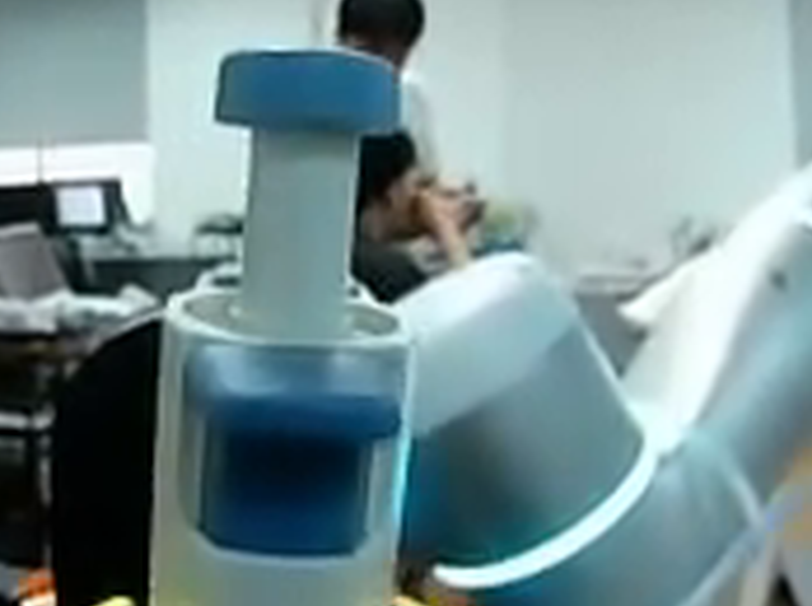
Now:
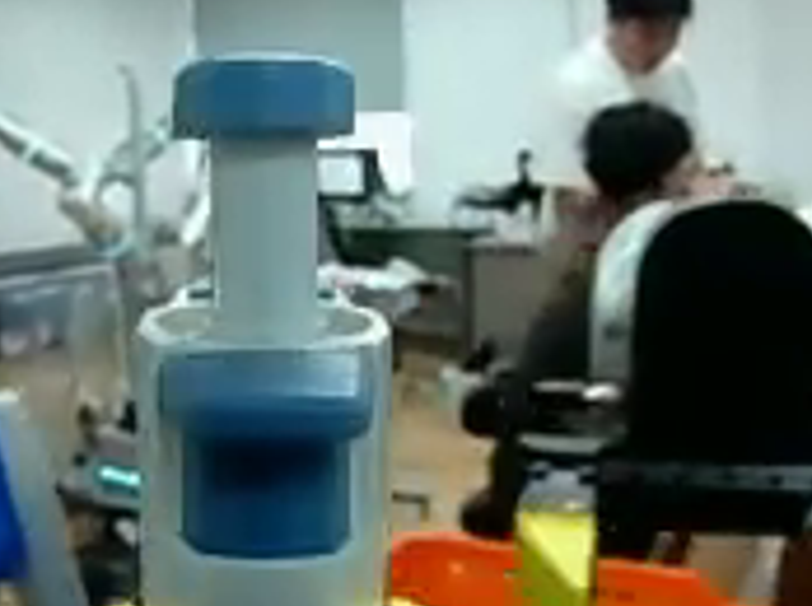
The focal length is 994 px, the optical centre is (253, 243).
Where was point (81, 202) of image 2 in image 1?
out of view
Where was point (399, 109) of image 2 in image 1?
[143, 139]
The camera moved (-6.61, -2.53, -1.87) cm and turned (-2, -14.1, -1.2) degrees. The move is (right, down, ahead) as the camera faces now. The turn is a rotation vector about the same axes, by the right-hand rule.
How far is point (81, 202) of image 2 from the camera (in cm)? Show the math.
Same point in image 1: out of view, so can't triangulate
Depth ≈ 298.3 cm
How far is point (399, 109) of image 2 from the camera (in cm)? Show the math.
Same point in image 1: (143, 139)
Lens distortion: small
Without the rotation = (143, 139) rotated by (2, 14.1, 1.2) degrees = (392, 103)
Shift in x = 392 − 399 = -7 px, too small to triangulate
Depth ≈ 592.4 cm
